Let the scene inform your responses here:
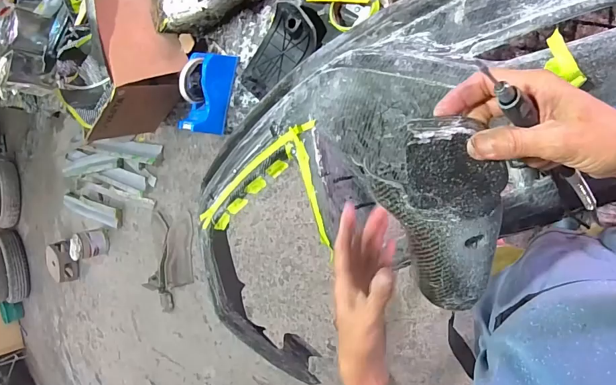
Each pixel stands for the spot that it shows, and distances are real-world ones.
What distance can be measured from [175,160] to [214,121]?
4.482ft

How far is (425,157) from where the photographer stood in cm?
26.6

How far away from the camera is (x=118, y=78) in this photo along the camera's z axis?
697 mm

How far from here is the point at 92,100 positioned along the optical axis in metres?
0.83

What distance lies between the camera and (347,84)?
20.27 inches

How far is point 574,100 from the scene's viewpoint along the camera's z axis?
21.2 centimetres

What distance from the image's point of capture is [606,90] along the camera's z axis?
0.35 metres

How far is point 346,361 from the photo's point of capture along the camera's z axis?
0.39 metres

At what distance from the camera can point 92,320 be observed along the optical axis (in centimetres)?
288.8

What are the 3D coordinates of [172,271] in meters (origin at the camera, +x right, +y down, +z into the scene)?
(-0.744, 0.402, 2.097)

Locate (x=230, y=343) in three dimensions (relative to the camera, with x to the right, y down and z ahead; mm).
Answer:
(-441, 771, 2046)

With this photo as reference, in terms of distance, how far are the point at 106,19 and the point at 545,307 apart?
92.1cm

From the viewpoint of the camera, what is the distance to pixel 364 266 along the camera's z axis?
0.43 meters

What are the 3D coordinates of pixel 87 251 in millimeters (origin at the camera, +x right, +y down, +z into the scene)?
(-1485, 358, 2422)

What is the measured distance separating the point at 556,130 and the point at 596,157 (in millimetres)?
32

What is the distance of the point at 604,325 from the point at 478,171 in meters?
0.19
